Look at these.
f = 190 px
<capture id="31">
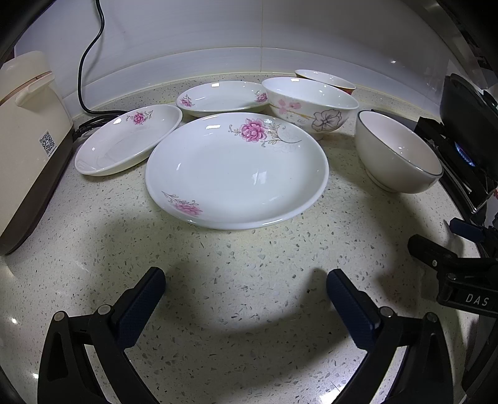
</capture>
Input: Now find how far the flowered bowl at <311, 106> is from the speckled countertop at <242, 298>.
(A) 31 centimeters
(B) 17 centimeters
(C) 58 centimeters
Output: (B)
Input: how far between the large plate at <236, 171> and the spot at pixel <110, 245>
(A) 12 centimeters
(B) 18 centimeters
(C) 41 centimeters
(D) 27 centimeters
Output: (A)
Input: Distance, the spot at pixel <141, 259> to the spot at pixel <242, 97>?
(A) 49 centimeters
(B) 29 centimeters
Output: (B)
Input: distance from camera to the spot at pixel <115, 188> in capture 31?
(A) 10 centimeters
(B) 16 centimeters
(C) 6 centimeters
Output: (B)
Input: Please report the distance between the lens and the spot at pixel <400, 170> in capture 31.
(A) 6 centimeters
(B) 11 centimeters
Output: (B)
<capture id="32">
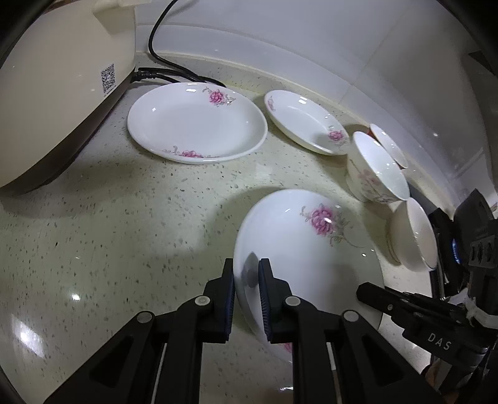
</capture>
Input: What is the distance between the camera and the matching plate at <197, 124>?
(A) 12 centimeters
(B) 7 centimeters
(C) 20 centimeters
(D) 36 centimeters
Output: (C)
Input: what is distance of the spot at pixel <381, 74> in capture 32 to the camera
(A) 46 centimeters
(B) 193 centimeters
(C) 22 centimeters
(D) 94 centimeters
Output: (C)
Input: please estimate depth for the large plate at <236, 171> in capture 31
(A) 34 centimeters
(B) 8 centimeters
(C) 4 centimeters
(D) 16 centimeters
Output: (D)
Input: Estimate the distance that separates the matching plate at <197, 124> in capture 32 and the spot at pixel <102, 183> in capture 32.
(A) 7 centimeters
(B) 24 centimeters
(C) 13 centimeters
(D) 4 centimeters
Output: (C)
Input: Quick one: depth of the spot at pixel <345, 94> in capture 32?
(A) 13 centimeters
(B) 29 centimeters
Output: (B)
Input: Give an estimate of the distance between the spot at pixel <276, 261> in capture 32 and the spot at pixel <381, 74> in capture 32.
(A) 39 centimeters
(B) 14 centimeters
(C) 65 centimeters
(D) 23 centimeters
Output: (A)
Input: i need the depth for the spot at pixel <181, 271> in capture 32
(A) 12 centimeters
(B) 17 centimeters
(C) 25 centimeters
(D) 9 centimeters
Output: (A)
